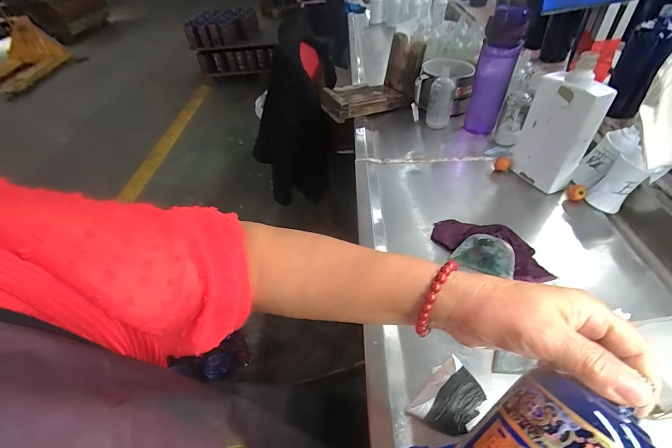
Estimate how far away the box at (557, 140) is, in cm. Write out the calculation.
Endpoints: (592, 76), (535, 187)
True size ≈ 21.6 cm
Apparent size = √((592 − 535)² + (187 − 76)²) = 125 px
Focal length ≈ 330 px
Distance from the camera = focal length × true size / apparent size = 330 × 21.6 / 125 = 57.0 cm
